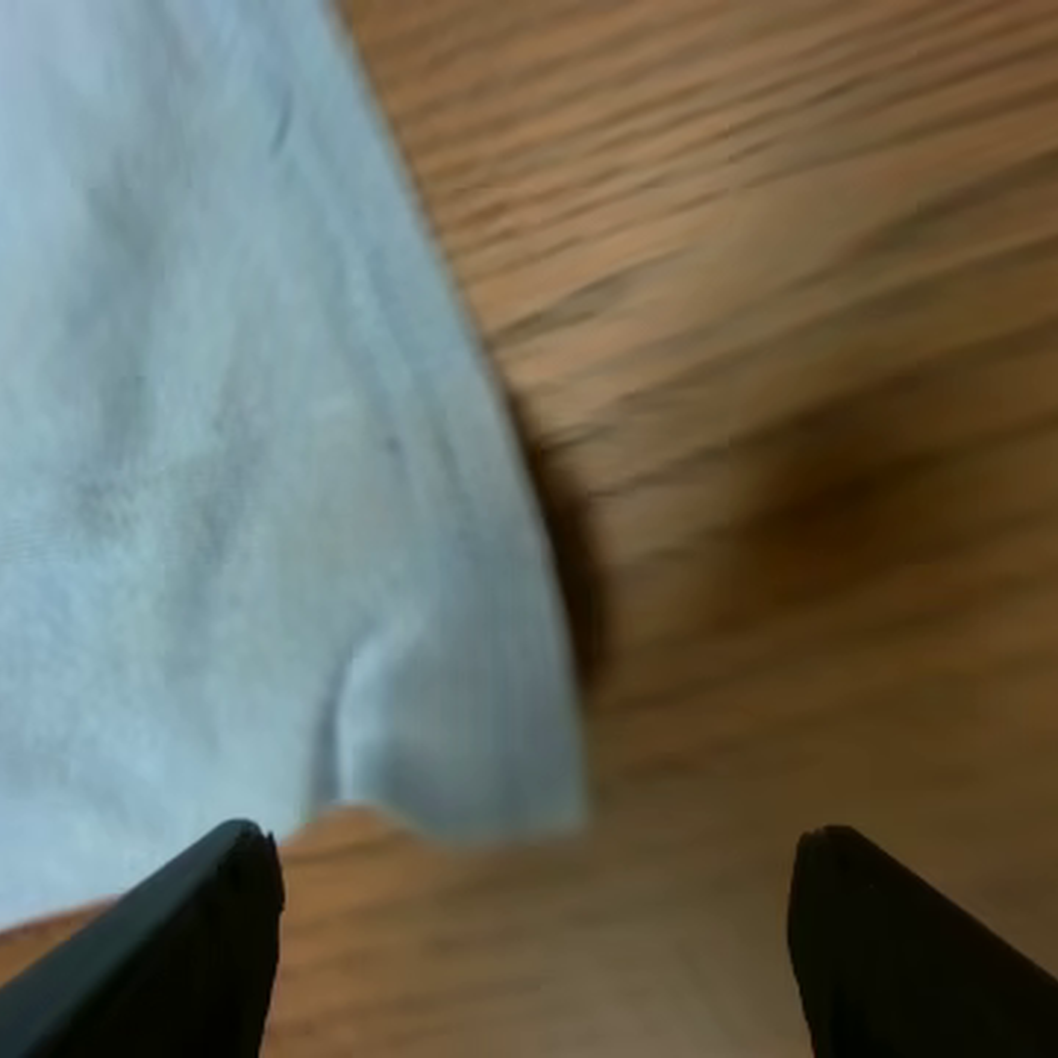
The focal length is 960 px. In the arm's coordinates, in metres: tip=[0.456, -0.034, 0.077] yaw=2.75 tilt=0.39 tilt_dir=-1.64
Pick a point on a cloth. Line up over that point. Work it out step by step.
Cloth: at (74, 545)
Going straight down, the gripper lands at: (593, 682)
Error right in the image ≈ -0.104 m
Error up in the image ≈ 0.025 m
Image right, in the arm's axes = (cos(yaw), sin(yaw)) = (cos(2.75), sin(2.75)) = (-0.924, 0.382)
Image up, in the arm's axes = (-sin(yaw), cos(yaw)) = (-0.382, -0.924)
Move = error right · image right + error up · image up = -0.104 · (-0.924, 0.382) + 0.025 · (-0.382, -0.924) = (0.087, -0.063) m
Goal = tip + move = (0.456, -0.034) + (0.087, -0.063) = (0.543, -0.097) m
Distance to move = √(0.087² + (-0.063)²) = 0.107 m
Lined up before the move (within 0.02 m)? 0.107 ≥ 0.02, so no
